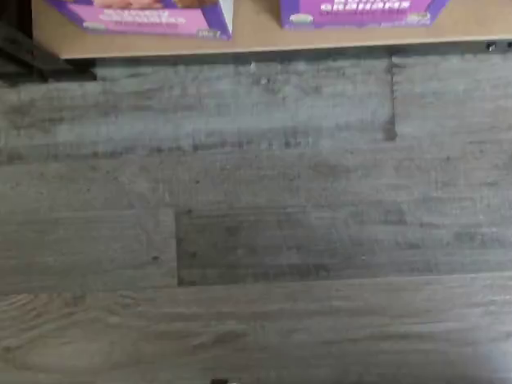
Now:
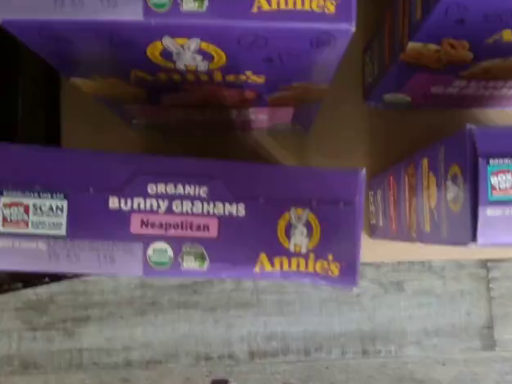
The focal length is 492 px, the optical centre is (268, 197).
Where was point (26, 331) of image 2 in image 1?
[12, 129]
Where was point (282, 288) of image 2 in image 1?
[220, 93]
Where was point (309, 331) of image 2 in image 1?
[242, 128]
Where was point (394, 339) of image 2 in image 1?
[312, 133]
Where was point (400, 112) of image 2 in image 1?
out of view
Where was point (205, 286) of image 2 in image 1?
[157, 93]
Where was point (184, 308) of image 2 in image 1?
[139, 110]
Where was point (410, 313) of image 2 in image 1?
[326, 112]
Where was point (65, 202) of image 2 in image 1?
out of view
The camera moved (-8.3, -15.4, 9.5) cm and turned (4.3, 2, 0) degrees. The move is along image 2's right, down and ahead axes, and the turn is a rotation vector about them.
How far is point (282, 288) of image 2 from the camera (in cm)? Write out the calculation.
In image 1: (220, 93)
Lens distortion: small
Without the rotation = (220, 93) rotated by (-4.3, -2, 0) degrees = (203, 131)
Parallax in y = 131 - 288 = -157 px
Pixels from centre = 131 - 197 = -66 px
Depth = (focal length × move down - pixels from centre × move ahead) / parallax = (492 × (-15.4) - (-66) × 9.5) / (-157) = (-7576.8 - (-627)) / (-157) = -6949.8 / (-157) = 44.3 cm
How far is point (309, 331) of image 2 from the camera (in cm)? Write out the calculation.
In image 1: (242, 128)
Lens distortion: small
Without the rotation = (242, 128) rotated by (-4.3, -2, 0) degrees = (225, 165)
Parallax in y = 165 - 331 = -166 px
Pixels from centre = 165 - 197 = -32 px
Depth = (focal length × move down - pixels from centre × move ahead) / parallax = (492 × (-15.4) - (-32) × 9.5) / (-166) = (-7576.8 - (-304)) / (-166) = -7272.8 / (-166) = 43.8 cm
